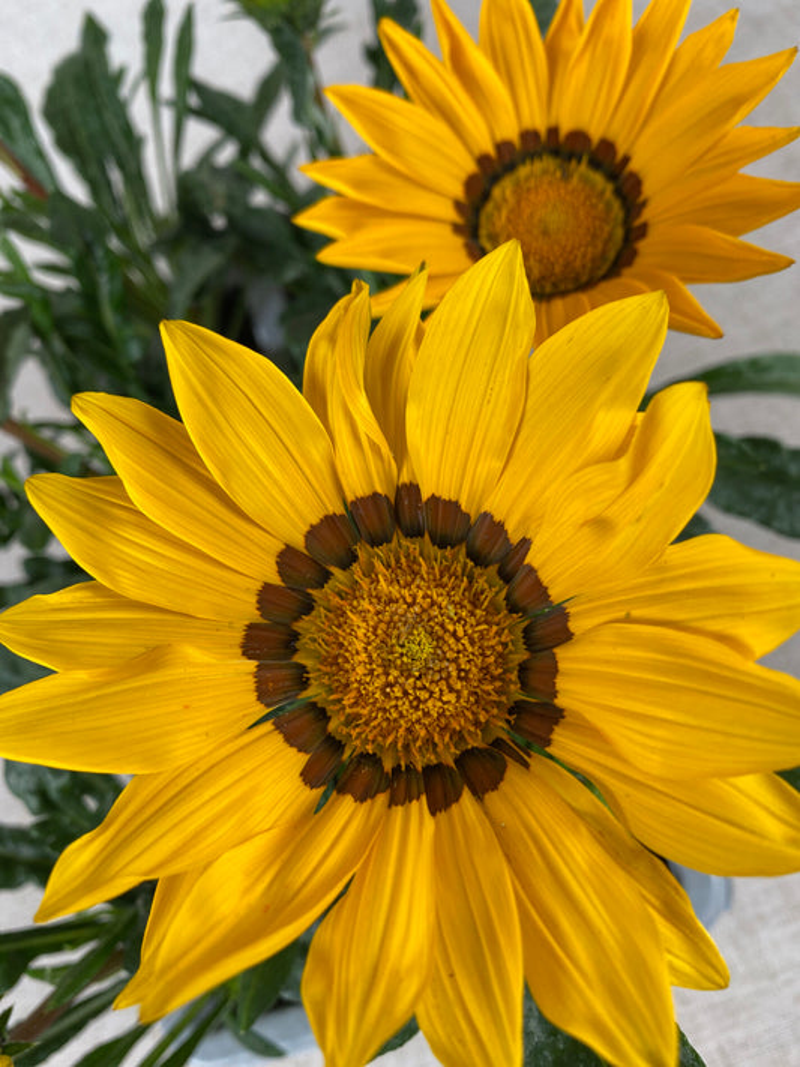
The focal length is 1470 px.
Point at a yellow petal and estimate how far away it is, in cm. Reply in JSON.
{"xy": [470, 380], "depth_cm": 14.7}
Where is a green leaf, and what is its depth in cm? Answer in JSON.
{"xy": [98, 131], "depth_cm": 24.7}
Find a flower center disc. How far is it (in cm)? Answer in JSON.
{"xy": [412, 655], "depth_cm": 16.1}
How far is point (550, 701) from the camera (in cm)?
15.5
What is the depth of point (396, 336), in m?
0.15
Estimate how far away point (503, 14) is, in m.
0.17
